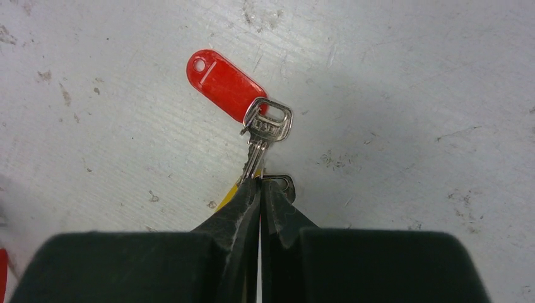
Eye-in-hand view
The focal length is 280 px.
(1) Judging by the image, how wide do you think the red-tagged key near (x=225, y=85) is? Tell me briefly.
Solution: Something like 2.2 cm.
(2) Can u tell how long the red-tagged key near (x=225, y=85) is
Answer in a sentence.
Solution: I'd put the red-tagged key near (x=225, y=85) at 4.1 cm.
